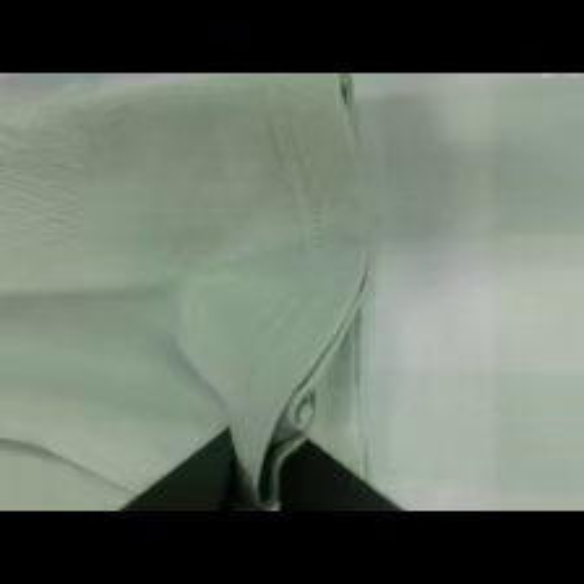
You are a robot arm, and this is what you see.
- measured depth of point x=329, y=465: 16 centimetres
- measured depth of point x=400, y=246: 17 centimetres
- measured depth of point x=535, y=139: 16 centimetres
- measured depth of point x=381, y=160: 16 centimetres
